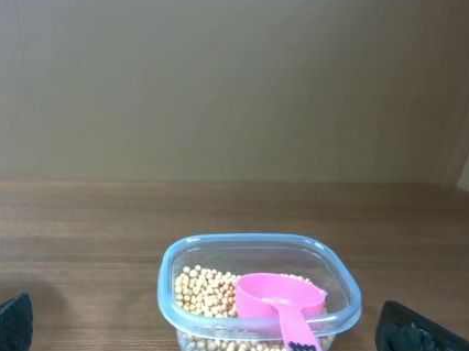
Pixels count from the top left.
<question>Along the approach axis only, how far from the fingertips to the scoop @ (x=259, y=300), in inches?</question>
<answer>It's 5.4 inches.</answer>
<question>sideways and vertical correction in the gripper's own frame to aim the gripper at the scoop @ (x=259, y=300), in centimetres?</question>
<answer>The gripper should go 4.0 centimetres to the right and 12.0 centimetres down.</answer>
